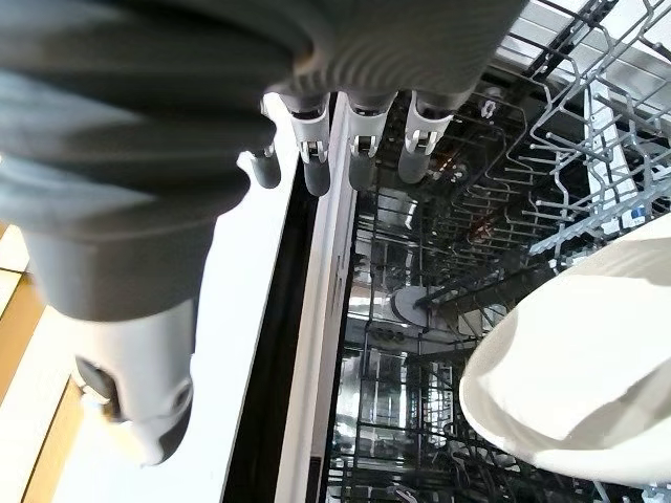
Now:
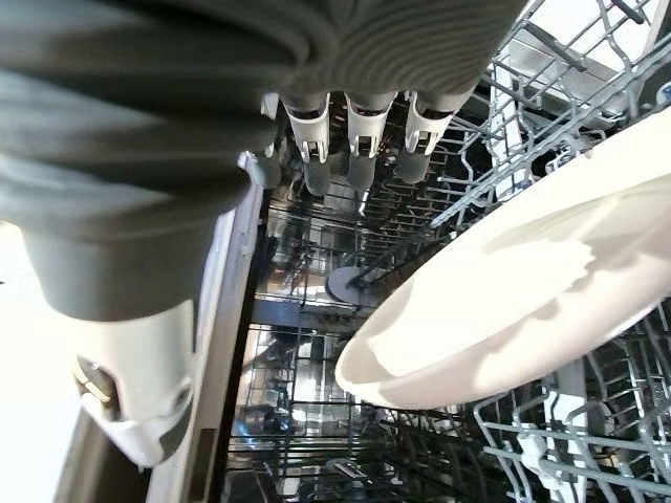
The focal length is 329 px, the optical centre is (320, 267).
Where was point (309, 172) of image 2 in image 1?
on the gripper
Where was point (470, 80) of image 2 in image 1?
on the gripper
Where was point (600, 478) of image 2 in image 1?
out of view
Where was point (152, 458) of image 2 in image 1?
on the gripper
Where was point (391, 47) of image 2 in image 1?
on the gripper
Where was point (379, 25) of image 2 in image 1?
on the gripper
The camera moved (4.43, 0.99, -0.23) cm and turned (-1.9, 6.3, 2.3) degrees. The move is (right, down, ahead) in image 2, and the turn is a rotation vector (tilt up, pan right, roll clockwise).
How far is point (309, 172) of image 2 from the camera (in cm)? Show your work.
Same point in image 1: it moves with the camera, so can't triangulate
Depth by eye ≈ 17.5 cm
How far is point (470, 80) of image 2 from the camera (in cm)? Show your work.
Same point in image 1: it moves with the camera, so can't triangulate
Depth by eye ≈ 8.1 cm
